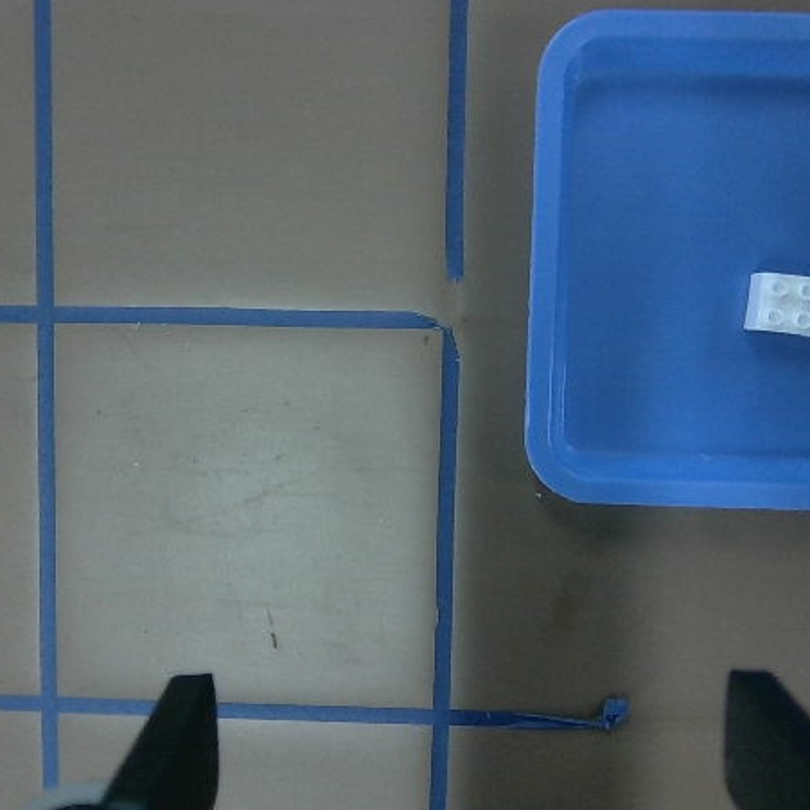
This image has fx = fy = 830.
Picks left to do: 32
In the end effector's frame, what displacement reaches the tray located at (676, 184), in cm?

13.7 right / 13.4 up / 33.4 forward

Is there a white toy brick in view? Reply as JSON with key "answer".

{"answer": "yes"}

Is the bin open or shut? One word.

Open

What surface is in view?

A flat greyish-brown surface with tape lines

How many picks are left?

32 picks left

